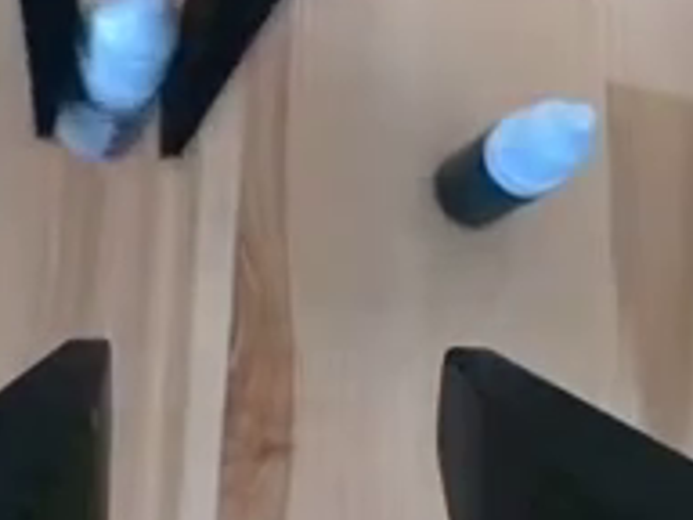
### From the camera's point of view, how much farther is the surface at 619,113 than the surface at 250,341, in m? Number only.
0.056

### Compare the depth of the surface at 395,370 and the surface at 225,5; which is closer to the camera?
surface at 225,5

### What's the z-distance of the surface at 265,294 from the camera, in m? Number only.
0.264

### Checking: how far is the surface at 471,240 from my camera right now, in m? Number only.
0.288

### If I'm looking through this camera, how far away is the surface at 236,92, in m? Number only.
0.275

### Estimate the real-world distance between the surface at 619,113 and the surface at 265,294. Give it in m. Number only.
0.113

